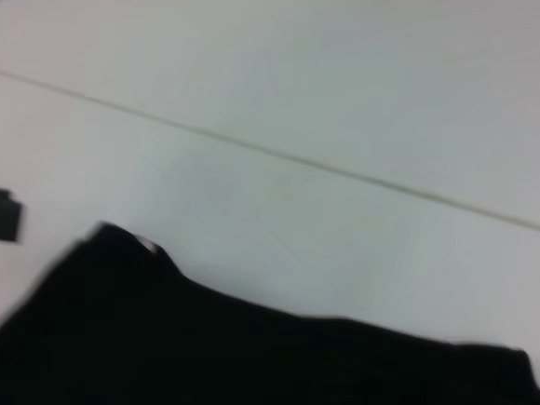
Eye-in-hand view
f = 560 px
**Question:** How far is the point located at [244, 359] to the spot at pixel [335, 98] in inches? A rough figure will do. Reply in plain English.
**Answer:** About 9 inches, straight-line.

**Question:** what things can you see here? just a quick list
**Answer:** black fabric-like thing, pale surface, thin line, small dark object

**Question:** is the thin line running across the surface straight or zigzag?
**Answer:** pretty much straight

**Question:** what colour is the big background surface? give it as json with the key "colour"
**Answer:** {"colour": "white"}

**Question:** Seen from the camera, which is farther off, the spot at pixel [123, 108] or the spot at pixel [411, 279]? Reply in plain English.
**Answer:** The spot at pixel [123, 108] is further away.

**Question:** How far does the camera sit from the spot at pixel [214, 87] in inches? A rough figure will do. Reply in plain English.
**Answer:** Maybe 18 inches.

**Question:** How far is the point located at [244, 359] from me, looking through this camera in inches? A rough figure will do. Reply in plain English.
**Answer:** 10 inches from the camera.

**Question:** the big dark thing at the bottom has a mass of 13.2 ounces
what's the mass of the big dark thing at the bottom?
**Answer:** 13.2 ounces

